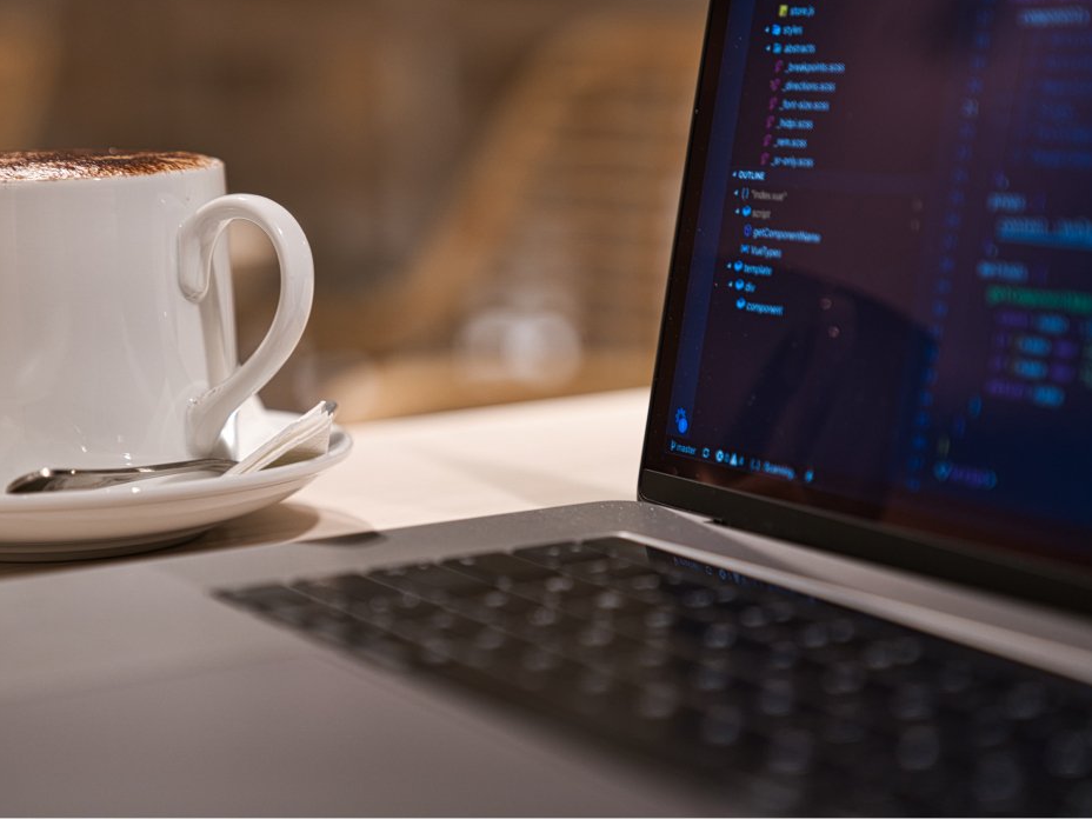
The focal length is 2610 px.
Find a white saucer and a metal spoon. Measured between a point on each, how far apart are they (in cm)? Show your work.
White saucer: at (44, 513), depth: about 64.8 cm
Metal spoon: at (111, 474), depth: about 68.3 cm
Difference in the image plane: about 1.5 cm
Depth difference = 68.3 - 64.8 = 3.5 cm
Total distance = sqrt(difference in the image plane^2 + depth difference^2) = sqrt(1.5^2 + 3.5^2) = 3.8 cm
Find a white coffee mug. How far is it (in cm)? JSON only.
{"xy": [75, 312], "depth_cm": 68.5}
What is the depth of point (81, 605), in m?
0.58
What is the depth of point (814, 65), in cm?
63.8
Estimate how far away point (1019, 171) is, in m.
0.58
